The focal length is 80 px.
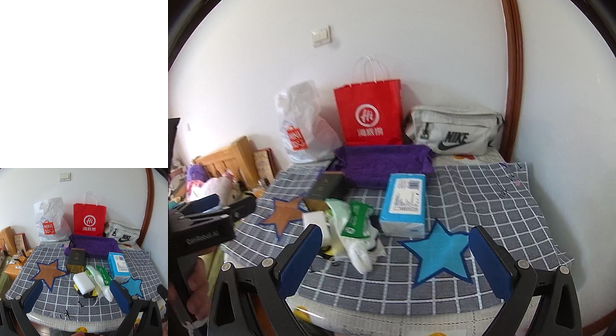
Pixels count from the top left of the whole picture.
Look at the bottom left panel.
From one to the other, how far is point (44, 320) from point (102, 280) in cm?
27.6

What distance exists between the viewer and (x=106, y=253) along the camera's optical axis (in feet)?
1.65

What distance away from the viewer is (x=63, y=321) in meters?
0.19

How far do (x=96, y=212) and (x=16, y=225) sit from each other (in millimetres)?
825

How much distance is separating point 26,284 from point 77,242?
427 mm

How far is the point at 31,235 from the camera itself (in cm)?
69.4

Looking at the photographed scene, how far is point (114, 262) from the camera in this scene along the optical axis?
0.37m

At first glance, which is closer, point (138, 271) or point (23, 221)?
point (138, 271)

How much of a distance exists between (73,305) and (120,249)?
1.626ft

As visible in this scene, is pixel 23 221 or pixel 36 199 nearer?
pixel 36 199

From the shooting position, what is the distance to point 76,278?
282 millimetres

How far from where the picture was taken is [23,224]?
60.8 centimetres

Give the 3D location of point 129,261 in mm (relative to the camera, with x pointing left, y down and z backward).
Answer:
(-295, 56, -455)

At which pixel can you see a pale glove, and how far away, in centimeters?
(101, 284), 28.3 centimeters

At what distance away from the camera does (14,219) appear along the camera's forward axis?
55.2 centimetres

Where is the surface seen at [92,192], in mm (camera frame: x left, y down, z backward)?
(-82, -474, -503)

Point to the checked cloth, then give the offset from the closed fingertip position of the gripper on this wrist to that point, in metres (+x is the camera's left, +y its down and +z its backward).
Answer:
[54,298], offset (0.100, 0.138, -0.130)

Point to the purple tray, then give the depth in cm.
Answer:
(94,247), 54.8 cm

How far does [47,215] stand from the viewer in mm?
419

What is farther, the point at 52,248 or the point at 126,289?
the point at 52,248

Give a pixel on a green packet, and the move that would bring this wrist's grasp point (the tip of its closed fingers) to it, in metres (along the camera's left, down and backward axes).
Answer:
(103, 276), offset (-0.094, 0.052, -0.180)
